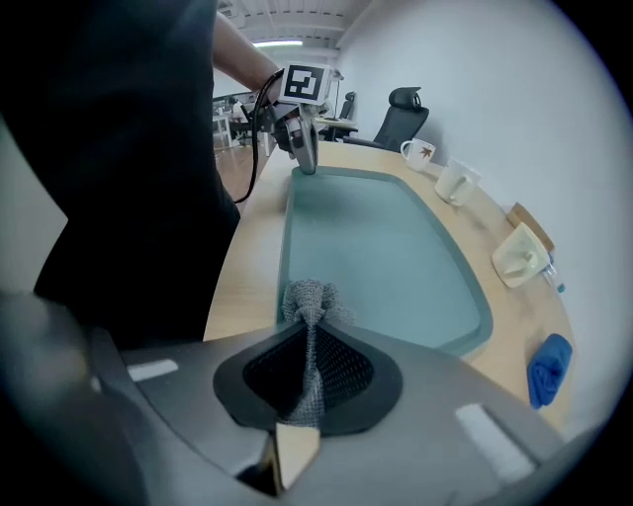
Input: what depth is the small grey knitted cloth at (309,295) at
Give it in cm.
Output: 11.7 centimeters
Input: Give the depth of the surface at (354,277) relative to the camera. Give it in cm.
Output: 14.7 centimeters
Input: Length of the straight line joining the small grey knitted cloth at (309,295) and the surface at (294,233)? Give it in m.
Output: 0.086 meters
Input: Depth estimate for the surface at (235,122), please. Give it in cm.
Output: 241.6 centimeters
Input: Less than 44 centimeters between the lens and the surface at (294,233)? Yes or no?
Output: Yes
